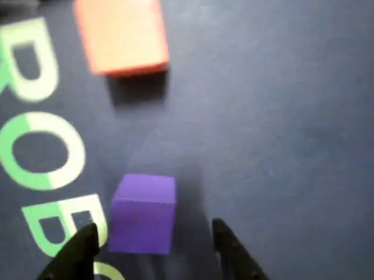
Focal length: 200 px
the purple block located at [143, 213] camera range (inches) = 3.4
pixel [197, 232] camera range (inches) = 4.8
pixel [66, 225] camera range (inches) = 4.6
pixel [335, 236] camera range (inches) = 4.9
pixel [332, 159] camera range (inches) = 4.3
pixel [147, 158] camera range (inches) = 4.2
